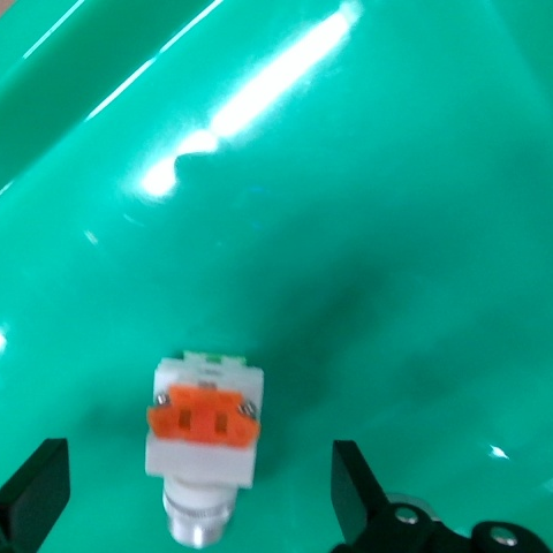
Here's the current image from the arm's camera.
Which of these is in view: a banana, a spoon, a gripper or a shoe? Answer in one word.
gripper
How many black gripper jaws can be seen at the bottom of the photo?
two jaws
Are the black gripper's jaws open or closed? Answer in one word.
open
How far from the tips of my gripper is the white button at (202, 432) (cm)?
2.9 cm
